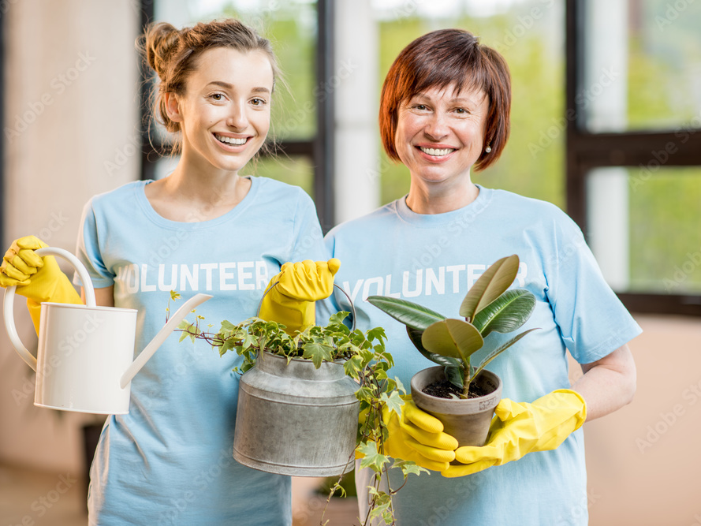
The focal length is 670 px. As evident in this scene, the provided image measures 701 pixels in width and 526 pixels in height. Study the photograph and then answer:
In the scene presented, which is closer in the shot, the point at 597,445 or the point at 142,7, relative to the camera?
the point at 597,445

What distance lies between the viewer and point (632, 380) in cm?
108

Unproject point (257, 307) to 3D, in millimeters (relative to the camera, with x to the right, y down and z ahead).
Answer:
(-153, 74, 1101)

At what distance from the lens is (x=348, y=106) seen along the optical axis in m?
2.84

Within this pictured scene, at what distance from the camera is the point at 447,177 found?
1106mm

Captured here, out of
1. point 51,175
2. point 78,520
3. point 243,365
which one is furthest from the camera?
point 51,175

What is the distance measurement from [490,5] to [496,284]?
201 centimetres

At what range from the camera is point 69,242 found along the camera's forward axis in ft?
10.2

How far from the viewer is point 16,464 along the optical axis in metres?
3.29

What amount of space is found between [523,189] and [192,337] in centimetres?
181

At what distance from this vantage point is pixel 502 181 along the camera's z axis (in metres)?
2.62

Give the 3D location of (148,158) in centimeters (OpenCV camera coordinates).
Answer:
(-90, -47, 301)

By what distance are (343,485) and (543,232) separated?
144 cm

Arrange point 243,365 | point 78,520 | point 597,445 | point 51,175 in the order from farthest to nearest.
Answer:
point 51,175 → point 78,520 → point 597,445 → point 243,365

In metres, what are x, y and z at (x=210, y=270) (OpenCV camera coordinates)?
(-0.23, 0.01, 1.10)

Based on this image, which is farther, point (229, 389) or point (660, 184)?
point (660, 184)

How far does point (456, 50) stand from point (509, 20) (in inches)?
63.0

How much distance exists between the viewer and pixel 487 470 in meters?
1.07

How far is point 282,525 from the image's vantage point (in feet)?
3.68

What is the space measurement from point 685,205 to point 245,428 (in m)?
1.90

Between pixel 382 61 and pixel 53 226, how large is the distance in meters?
1.71

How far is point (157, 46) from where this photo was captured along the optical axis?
1.22 meters

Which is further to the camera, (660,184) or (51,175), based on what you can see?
(51,175)
